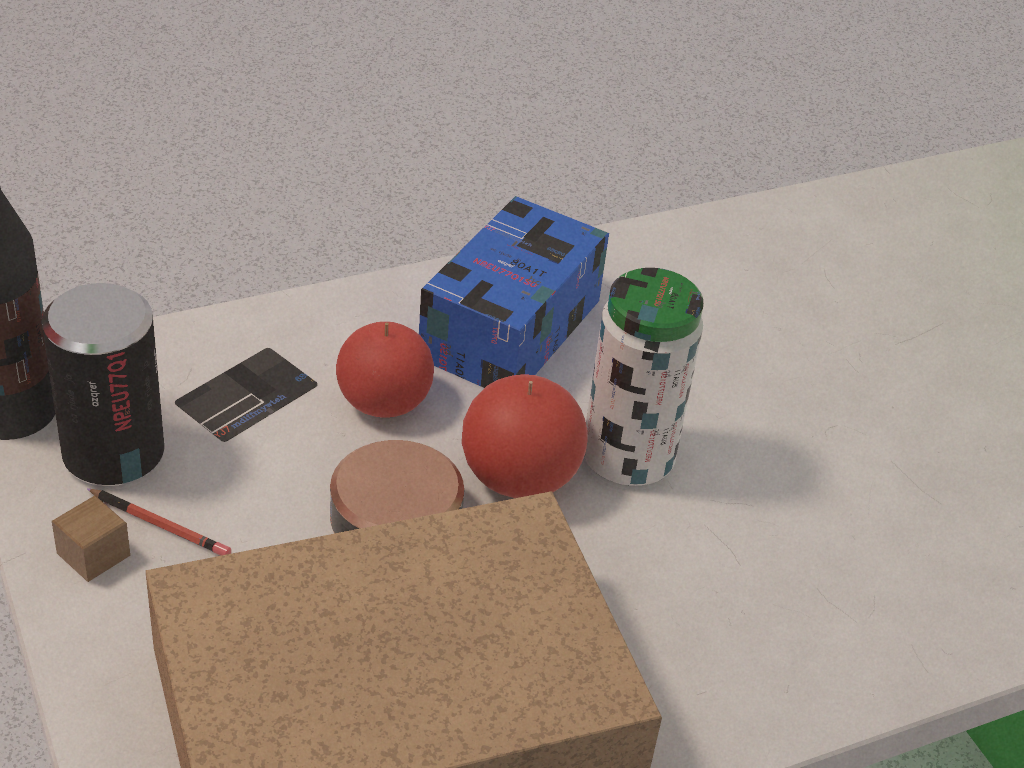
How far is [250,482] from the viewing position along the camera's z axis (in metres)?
1.07

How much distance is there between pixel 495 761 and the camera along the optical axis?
2.770 feet

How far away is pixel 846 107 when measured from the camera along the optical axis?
2792 mm

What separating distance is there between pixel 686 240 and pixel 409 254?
44.57 inches

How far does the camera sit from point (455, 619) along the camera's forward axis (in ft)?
2.98

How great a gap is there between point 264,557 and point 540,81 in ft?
6.42

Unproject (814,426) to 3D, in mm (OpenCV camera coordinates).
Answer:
(214, 30, 1153)

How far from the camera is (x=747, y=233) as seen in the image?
51.86 inches

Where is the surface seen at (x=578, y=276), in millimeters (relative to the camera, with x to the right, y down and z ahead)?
(48, -77, 1169)

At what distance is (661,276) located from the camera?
1033mm

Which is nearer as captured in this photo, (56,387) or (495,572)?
(495,572)

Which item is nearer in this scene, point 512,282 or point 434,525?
point 434,525

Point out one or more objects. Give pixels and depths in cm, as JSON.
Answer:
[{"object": "block", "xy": [91, 538], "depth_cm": 98.1}, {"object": "pencil", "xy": [162, 522], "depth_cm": 102.9}]

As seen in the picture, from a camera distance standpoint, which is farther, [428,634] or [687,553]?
[687,553]

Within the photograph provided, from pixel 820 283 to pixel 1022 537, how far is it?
0.28 metres

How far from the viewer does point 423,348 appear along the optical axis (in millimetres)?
1103

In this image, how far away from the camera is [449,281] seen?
113.6 centimetres

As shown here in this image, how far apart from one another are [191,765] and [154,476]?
28.6cm
